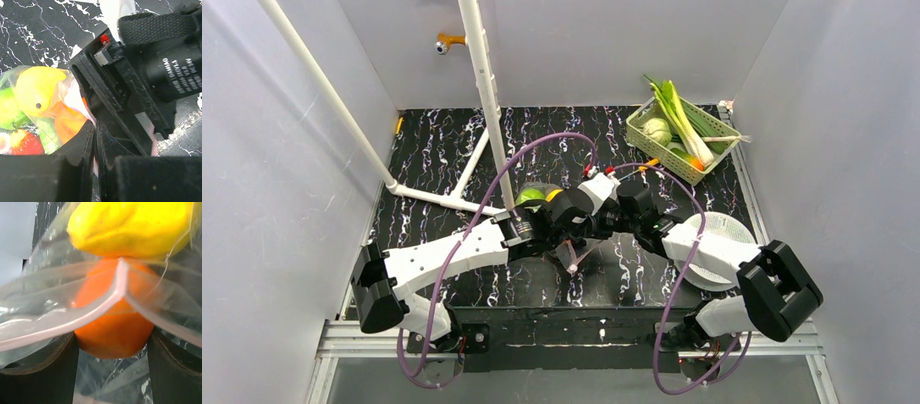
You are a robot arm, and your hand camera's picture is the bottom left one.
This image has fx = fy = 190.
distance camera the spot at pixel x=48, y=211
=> Estimated at 0.526m.
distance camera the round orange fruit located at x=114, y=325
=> Estimated at 0.111m.
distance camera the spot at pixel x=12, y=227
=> Estimated at 0.619m.
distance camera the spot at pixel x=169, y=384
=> Estimated at 0.079m.
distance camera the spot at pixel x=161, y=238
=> Estimated at 0.101m.
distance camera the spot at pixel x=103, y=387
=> Estimated at 0.363m.
